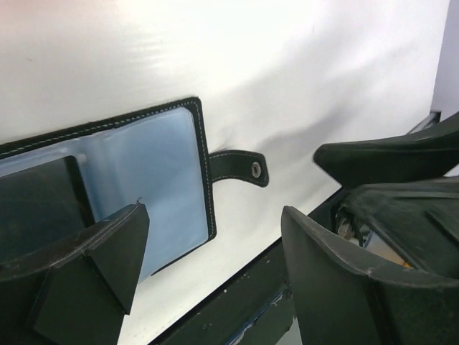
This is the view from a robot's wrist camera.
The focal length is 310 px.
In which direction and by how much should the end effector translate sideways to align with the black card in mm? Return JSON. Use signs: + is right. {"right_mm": -85}
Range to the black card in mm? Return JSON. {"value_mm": 131}
